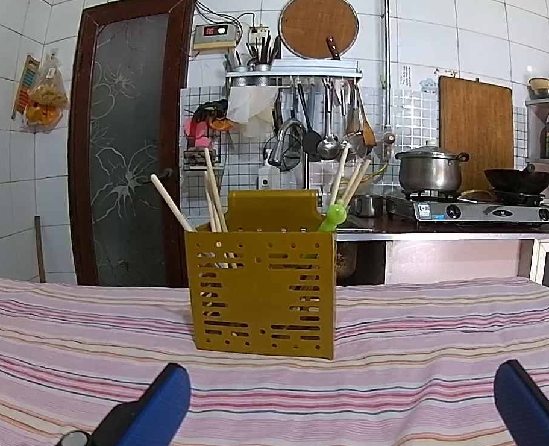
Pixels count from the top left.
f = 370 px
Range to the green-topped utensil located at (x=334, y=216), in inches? About 13.3 inches.
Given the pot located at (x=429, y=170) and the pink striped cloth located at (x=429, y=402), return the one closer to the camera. The pink striped cloth.
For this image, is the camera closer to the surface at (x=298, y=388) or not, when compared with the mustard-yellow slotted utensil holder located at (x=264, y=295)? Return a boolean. True
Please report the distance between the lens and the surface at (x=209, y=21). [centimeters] About 159.2 centimeters.
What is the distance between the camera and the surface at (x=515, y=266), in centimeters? About 118.4 centimeters.
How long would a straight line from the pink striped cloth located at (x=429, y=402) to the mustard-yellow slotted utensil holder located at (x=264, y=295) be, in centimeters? About 18.7 centimeters.
